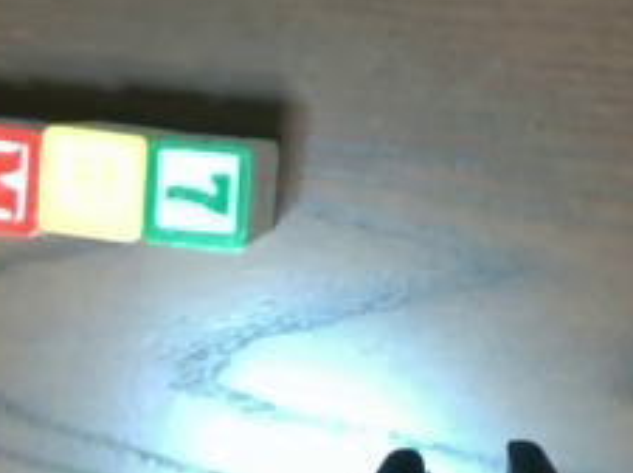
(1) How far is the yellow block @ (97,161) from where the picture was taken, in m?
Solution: Around 0.26m.
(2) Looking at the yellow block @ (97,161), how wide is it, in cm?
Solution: Approximately 3cm.
